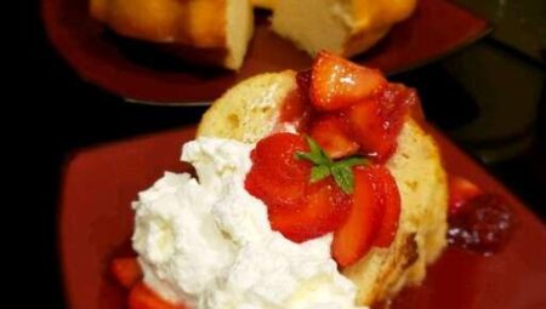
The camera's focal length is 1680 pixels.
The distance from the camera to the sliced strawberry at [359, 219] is 59.4 cm.
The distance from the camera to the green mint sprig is 59.9 cm.
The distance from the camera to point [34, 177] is 71.9 cm.
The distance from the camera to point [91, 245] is 63.3 cm.
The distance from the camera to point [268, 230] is 58.8 cm.
